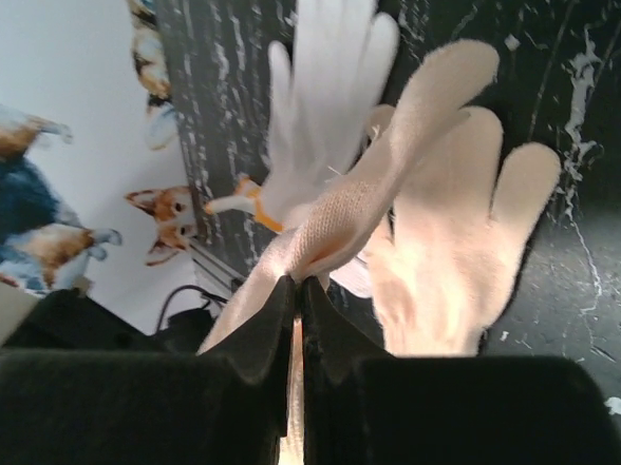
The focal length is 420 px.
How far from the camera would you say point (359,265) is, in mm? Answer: approximately 343 millimetres
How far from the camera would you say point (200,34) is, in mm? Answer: approximately 516 millimetres
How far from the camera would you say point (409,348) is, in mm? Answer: approximately 305 millimetres
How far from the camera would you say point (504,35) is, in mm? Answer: approximately 204 millimetres
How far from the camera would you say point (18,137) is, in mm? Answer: approximately 628 millimetres
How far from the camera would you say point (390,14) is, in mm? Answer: approximately 260 millimetres
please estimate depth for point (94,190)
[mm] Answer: approximately 705 millimetres
